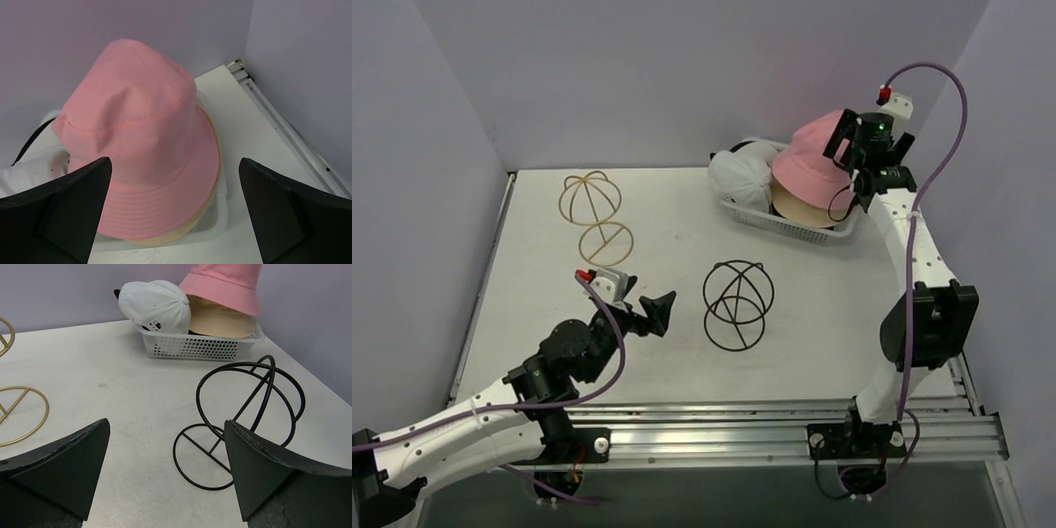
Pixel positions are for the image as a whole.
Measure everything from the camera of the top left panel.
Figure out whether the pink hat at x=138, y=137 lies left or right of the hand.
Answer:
left
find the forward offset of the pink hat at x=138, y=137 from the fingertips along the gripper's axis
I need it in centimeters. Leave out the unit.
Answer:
4.9
